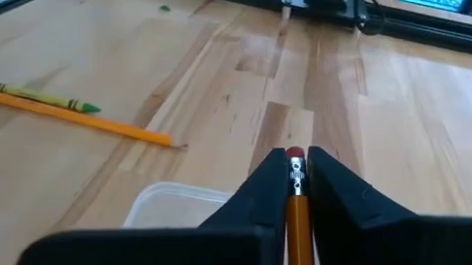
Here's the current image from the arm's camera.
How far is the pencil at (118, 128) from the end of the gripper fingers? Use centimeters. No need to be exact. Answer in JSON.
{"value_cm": 18}
